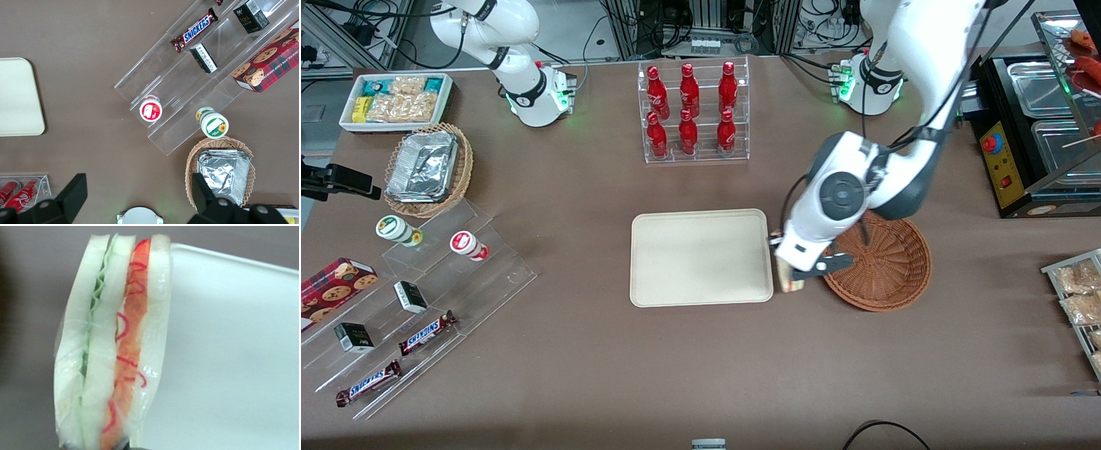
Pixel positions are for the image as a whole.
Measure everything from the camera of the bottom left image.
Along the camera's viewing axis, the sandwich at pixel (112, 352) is 132 mm out.
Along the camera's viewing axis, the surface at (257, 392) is 357 mm out.
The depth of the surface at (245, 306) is 326 mm.
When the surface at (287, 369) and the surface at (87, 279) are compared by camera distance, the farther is the surface at (287, 369).
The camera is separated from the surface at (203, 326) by 329 mm.
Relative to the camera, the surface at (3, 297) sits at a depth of 303 mm.
